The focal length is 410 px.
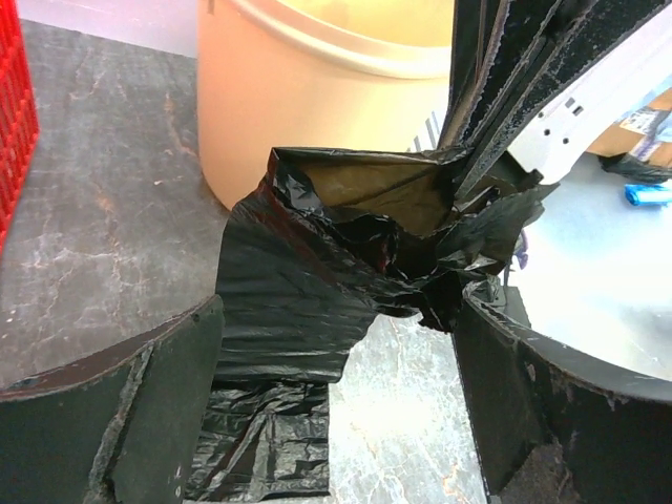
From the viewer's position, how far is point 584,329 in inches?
20.47

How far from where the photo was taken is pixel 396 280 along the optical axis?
0.127 m

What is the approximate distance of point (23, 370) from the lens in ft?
1.030

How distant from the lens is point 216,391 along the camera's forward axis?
345mm

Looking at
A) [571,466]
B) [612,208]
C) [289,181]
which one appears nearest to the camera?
[571,466]

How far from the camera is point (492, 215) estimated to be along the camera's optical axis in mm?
138

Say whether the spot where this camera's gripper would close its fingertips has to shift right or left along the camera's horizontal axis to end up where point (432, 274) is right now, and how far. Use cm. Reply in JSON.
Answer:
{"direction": "right", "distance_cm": 3.0}

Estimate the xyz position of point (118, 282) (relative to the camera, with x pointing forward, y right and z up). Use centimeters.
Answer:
(37.2, -20.4, -2.7)

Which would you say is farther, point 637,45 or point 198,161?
point 198,161

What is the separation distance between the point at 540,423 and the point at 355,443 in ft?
1.019

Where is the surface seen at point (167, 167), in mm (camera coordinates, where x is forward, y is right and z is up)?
(455, -194, 95)

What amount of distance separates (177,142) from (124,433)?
457 mm

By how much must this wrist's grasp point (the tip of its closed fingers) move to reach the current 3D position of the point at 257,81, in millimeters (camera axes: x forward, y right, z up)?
(143, -58, 142)

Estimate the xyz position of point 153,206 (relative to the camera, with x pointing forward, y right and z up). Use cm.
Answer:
(42.5, -19.6, 4.9)

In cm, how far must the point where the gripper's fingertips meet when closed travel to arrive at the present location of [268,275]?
4.3

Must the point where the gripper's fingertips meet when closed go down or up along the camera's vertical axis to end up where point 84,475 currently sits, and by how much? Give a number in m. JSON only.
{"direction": "down", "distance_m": 0.018}

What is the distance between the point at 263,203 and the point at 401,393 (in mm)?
317

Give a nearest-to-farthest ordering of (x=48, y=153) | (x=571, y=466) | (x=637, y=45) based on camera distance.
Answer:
(x=571, y=466) → (x=637, y=45) → (x=48, y=153)

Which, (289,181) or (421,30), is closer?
(289,181)

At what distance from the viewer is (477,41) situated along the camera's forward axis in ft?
0.439

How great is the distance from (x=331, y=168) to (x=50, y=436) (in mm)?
90

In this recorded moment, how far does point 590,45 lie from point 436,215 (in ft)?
0.196

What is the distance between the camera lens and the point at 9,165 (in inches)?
13.58

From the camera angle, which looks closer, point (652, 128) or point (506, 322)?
point (506, 322)

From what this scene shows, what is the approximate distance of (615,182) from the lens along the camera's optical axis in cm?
73.6

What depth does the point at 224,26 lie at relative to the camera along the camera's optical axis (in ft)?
0.908

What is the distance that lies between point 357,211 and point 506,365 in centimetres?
5.8
